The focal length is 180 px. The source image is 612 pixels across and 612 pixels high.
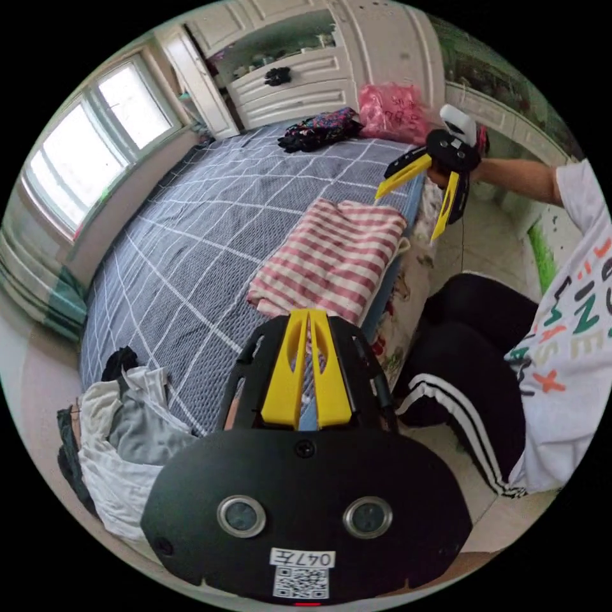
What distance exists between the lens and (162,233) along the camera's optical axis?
0.63 metres

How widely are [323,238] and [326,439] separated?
32.3 cm

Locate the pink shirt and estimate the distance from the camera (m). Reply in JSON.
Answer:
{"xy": [331, 255], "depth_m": 0.299}

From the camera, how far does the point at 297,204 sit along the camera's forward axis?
0.44m

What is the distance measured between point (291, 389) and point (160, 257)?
0.77m

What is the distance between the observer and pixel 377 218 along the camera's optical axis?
0.30 metres

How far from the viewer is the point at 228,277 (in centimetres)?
38.8

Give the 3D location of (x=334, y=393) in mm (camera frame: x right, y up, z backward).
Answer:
(11, -35, -70)

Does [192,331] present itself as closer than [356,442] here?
No

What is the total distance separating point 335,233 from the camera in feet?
1.05

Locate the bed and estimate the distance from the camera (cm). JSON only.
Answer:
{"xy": [191, 255], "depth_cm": 47.2}

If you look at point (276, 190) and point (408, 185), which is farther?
point (276, 190)

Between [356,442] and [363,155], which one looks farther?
[363,155]

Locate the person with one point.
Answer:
[561,331]

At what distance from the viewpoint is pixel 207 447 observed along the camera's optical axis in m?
0.04

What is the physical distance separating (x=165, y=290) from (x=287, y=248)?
41.8cm

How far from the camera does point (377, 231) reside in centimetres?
28.8

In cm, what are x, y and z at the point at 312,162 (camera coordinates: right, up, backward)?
(1.7, 54.8, -53.0)

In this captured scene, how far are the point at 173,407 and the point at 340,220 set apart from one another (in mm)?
535

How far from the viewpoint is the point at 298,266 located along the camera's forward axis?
29.5cm
